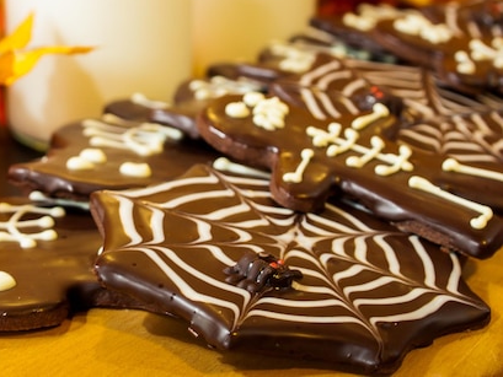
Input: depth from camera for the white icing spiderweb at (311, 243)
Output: 0.448 metres
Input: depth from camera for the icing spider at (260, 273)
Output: 0.420 metres
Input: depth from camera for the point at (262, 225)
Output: 0.456 metres
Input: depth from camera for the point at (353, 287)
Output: 0.427 metres
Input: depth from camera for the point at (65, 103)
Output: 0.571 metres
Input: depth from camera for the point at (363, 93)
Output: 0.543 metres
